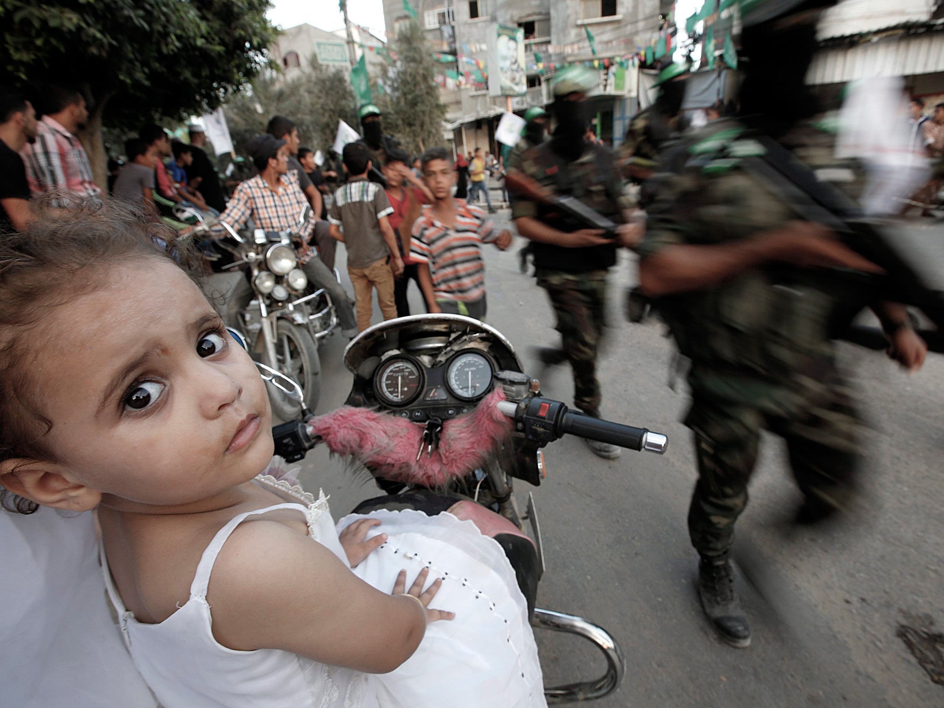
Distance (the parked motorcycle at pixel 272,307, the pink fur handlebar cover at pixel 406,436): 2.08 m
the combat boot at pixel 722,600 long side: 0.28 m
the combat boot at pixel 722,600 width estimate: 0.11 m
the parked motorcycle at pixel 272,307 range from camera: 3.23 m
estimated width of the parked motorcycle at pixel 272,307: 0.62 m
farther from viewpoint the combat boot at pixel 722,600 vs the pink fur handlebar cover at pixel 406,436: the combat boot
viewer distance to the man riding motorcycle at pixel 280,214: 3.51 m
